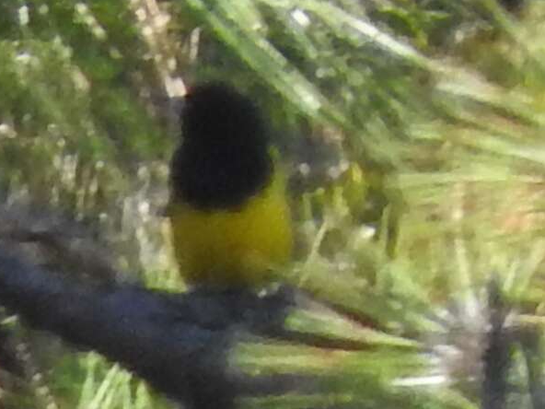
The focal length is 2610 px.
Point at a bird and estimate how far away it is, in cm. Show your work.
Location: (226, 192)
Edges: (215, 82), (238, 287)
Size in pixels = sqrt((238 - 215)^2 + (287 - 82)^2) = 206 px
Physical size: about 9.7 cm
Depth = focal length * physical size / size in pixels = 2610 * 9.7 / 206 = 122.9 cm
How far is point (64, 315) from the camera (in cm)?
93.9
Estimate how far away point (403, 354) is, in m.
0.856
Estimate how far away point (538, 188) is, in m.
1.007
